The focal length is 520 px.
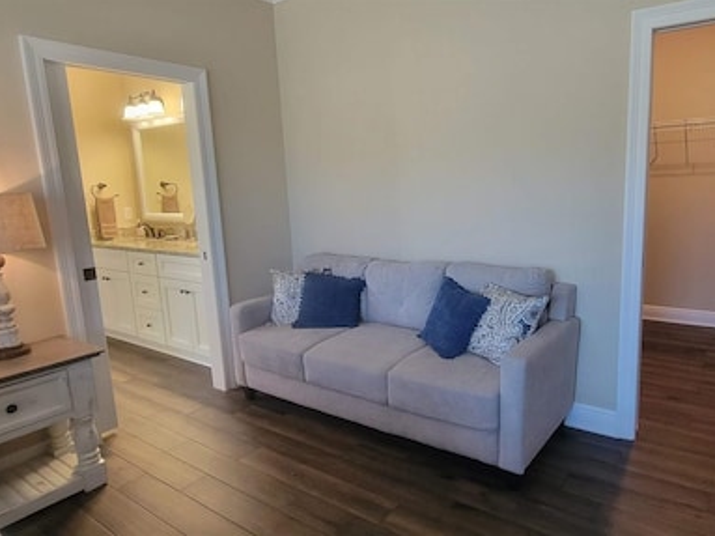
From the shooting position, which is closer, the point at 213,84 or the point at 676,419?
the point at 676,419

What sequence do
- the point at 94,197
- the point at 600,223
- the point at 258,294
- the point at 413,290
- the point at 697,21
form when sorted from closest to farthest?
the point at 697,21 → the point at 600,223 → the point at 413,290 → the point at 258,294 → the point at 94,197

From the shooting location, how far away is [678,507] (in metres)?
1.98

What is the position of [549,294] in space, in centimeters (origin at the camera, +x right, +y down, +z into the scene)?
(97, 13, 255)

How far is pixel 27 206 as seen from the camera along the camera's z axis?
7.64 ft

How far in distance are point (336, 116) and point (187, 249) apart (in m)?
1.46

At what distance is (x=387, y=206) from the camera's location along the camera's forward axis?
10.8 ft

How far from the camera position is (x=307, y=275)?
10.6 ft

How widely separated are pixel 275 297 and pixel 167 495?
1.24 metres

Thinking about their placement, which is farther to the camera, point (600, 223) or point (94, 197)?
point (94, 197)

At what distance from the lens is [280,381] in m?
3.01

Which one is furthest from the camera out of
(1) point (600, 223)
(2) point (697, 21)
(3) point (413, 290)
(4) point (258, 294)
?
(4) point (258, 294)

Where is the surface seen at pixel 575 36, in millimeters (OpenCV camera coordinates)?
(1022, -1081, 2354)

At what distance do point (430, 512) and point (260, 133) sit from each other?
2.58 m

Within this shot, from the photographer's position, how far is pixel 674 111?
403cm

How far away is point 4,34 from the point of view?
8.25 feet

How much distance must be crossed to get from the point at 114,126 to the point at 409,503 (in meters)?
4.25

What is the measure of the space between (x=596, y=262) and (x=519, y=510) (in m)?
1.21

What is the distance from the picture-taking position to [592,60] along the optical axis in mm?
2323

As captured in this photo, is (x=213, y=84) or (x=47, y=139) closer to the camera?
(x=47, y=139)

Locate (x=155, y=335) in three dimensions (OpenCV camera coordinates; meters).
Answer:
(-1.58, 0.53, 4.35)

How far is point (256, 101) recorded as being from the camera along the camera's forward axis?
11.7 ft

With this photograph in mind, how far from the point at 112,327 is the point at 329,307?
256 centimetres
